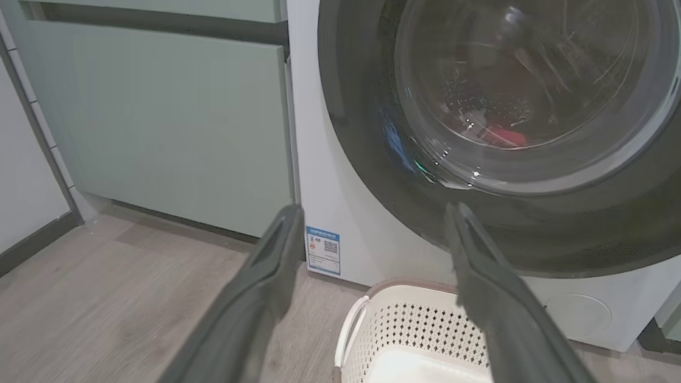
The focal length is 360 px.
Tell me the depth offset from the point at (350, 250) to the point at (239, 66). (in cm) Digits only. -13
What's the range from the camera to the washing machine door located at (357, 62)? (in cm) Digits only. 44
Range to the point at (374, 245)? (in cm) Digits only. 64
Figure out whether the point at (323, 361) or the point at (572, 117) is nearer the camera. point at (572, 117)
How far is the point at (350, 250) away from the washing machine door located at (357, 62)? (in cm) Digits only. 35
